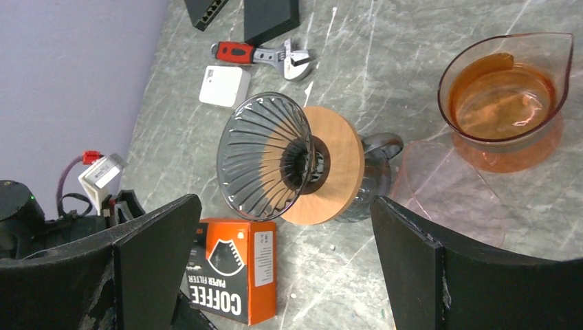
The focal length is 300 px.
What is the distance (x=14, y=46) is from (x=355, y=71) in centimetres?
64.6

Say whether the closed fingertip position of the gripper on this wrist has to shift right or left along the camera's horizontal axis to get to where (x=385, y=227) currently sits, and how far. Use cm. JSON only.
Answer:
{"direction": "right", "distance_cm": 4.3}

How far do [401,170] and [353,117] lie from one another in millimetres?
97

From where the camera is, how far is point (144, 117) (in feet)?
2.402

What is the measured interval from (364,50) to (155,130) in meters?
0.518

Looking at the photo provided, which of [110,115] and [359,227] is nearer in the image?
[359,227]

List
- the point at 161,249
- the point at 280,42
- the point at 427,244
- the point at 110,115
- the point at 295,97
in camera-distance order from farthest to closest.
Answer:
the point at 110,115, the point at 280,42, the point at 295,97, the point at 161,249, the point at 427,244

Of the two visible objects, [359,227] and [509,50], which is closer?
[509,50]

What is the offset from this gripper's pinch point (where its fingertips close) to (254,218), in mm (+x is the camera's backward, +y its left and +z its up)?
(-100, 30, -28)

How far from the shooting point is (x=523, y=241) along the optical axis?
0.907ft

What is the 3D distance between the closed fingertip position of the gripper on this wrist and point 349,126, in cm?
15.0

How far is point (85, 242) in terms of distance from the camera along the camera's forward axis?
0.282 feet

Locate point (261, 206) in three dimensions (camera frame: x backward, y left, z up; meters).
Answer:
(-0.265, 0.031, -0.038)

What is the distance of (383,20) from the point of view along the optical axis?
387 millimetres

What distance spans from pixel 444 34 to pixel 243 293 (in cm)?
40.8

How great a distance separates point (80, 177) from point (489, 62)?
441 mm

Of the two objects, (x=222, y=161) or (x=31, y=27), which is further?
(x=31, y=27)

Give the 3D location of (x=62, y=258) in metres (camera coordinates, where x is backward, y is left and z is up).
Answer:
(-0.068, 0.054, -0.022)

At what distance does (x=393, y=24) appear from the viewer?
1.243 ft

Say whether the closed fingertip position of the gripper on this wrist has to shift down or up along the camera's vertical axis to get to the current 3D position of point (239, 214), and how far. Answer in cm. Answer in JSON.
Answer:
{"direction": "down", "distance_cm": 2.6}

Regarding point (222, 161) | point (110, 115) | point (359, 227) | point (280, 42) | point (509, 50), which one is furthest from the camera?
point (110, 115)

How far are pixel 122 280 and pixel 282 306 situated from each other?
384mm

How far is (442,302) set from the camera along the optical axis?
78 mm

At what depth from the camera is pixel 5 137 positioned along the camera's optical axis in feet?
1.940

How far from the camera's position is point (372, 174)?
1.094 feet

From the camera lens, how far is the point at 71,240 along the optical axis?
0.356m

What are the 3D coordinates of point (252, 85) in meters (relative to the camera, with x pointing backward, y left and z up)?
(-0.517, 0.077, 0.135)
